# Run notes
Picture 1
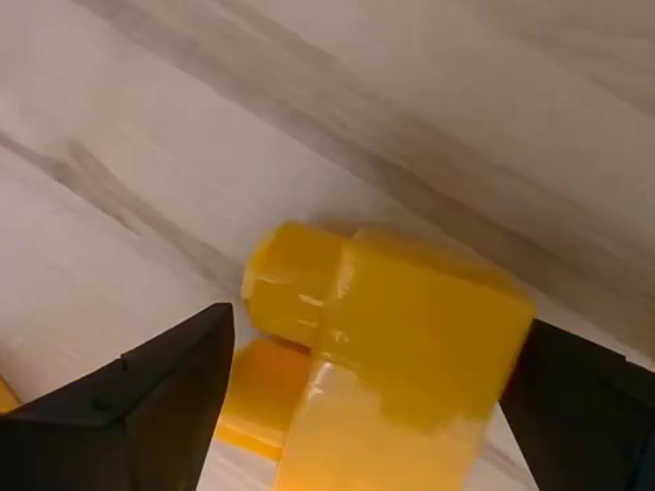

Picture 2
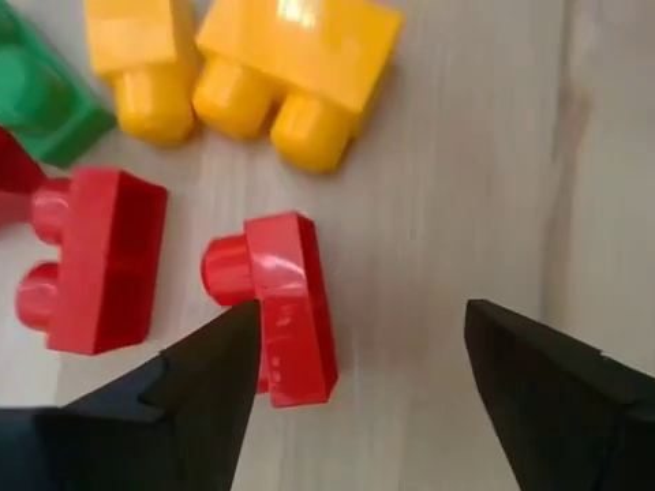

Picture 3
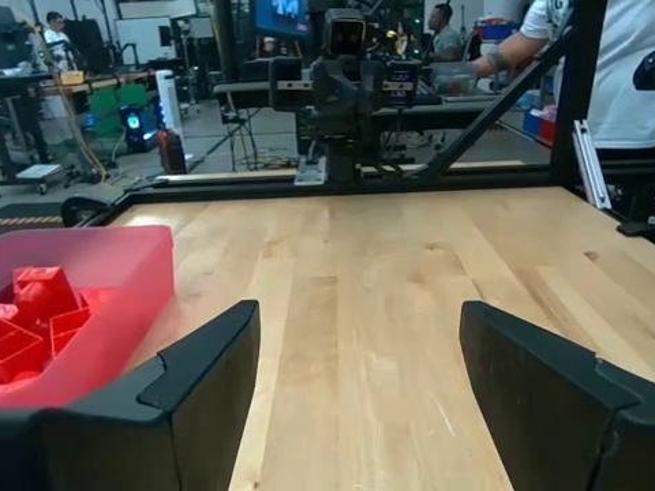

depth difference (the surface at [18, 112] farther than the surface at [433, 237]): 2972 mm
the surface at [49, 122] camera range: 3670 mm
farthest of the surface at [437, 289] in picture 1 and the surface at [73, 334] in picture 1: The surface at [73, 334] in picture 1
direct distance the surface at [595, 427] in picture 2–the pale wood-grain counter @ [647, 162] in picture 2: 157 mm
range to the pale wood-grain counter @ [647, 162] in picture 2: 178 mm
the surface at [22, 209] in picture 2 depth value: 166 mm
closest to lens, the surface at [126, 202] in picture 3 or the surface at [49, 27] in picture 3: The surface at [126, 202] in picture 3
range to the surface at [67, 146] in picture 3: 3761 mm
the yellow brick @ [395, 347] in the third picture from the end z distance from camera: 85 mm
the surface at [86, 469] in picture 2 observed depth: 40 mm
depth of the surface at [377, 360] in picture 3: 346 mm
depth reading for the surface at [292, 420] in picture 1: 93 mm
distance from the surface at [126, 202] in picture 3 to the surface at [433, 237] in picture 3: 530 mm
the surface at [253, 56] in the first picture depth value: 116 mm
